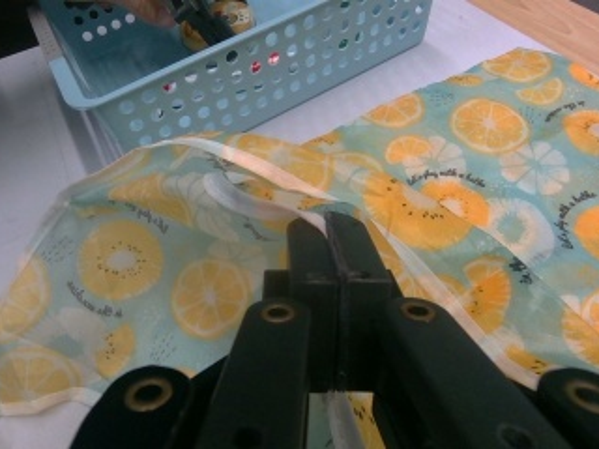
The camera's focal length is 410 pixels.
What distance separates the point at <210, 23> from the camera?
Maybe 321 millimetres.

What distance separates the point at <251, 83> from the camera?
Maybe 284 millimetres.

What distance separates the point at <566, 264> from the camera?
Maybe 233 millimetres.

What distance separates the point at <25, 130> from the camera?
Maybe 352 millimetres.

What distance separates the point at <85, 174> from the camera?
Maybe 315 millimetres.

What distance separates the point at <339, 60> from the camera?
Maybe 319 millimetres.

